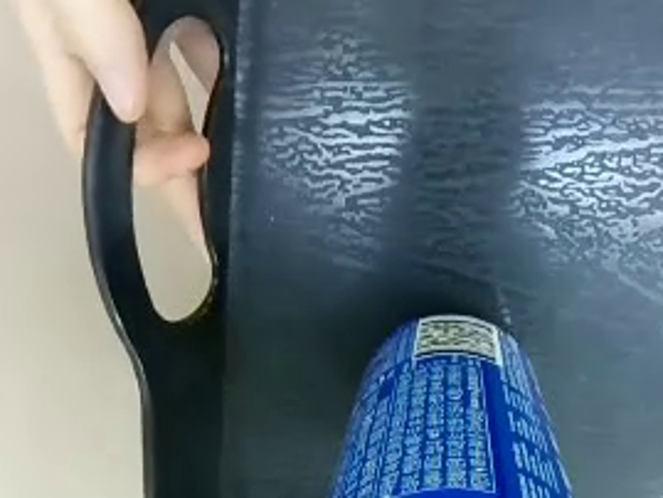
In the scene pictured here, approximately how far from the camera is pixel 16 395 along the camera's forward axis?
1.628 feet

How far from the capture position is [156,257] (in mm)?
473

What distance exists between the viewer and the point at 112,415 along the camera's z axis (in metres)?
0.493

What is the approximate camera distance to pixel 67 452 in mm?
501

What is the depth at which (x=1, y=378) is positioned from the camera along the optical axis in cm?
49.4
